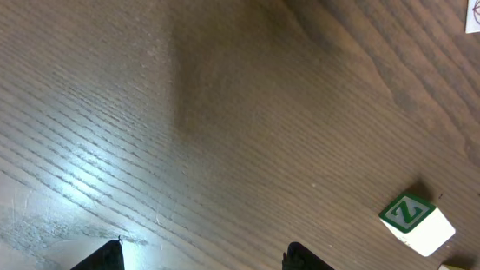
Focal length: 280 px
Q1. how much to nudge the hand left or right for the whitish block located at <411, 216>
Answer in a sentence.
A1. With respect to the gripper tips, the lateral displacement of the whitish block located at <411, 216> is 15.6 cm right.

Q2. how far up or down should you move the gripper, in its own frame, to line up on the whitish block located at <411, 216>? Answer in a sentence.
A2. The TCP, moving up or down in the gripper's own frame to center on the whitish block located at <411, 216>, needs to go 6.0 cm down.

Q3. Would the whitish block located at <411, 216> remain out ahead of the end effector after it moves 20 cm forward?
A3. no

